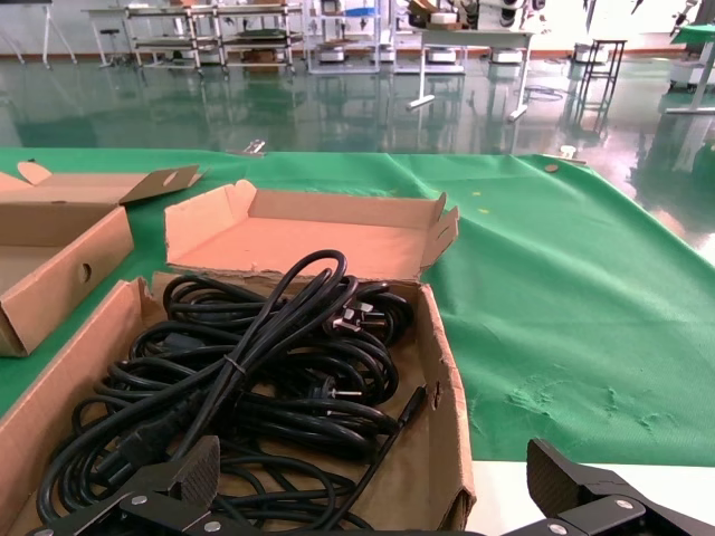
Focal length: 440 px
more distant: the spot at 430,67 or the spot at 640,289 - the spot at 430,67
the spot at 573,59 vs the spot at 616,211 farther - the spot at 573,59
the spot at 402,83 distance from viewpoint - 491 centimetres
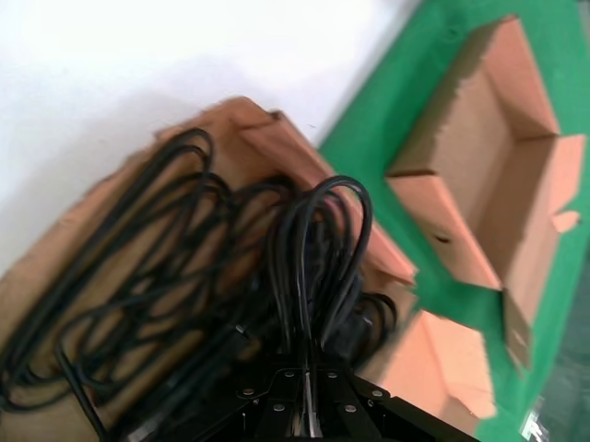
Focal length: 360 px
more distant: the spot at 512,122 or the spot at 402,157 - the spot at 512,122
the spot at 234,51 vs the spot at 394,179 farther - the spot at 394,179
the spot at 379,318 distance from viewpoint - 30 centimetres
